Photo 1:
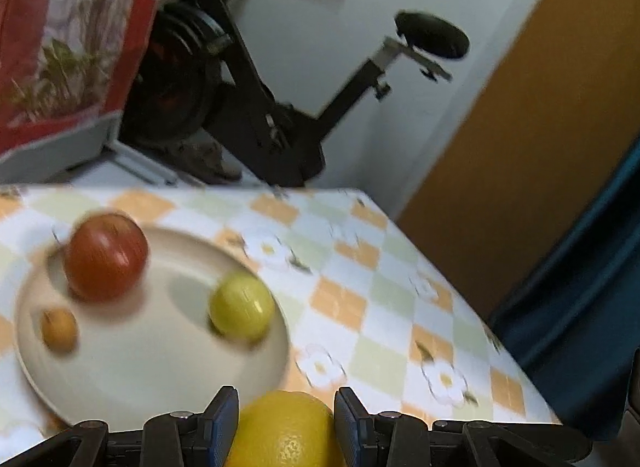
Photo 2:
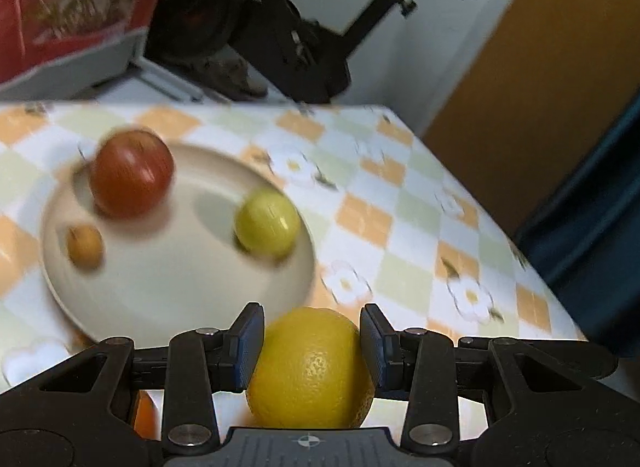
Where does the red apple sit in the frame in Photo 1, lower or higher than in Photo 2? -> Lower.
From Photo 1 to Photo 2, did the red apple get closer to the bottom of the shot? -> No.
